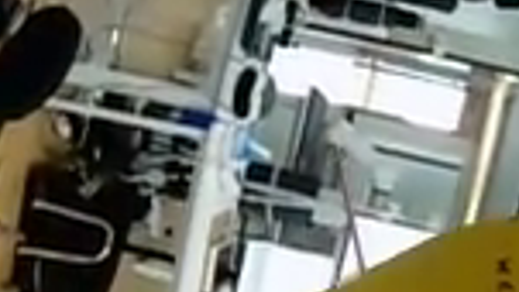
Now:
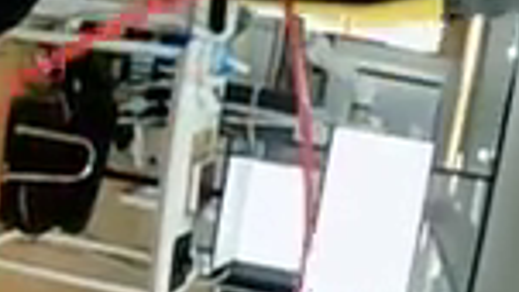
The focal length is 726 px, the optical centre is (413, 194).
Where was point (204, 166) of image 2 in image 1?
[221, 249]
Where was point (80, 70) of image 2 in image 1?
[100, 136]
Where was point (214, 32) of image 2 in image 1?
[238, 116]
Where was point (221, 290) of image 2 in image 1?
out of view
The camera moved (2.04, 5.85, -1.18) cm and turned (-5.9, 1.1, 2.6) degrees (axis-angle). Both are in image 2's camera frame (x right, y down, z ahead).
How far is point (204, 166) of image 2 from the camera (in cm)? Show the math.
Match in image 1: (221, 249)
Lens distortion: too large to triangulate
Depth by eye ≈ 227.3 cm
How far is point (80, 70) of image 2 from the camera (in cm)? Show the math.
Match in image 1: (100, 136)
Lens distortion: too large to triangulate
Depth by eye ≈ 266.4 cm
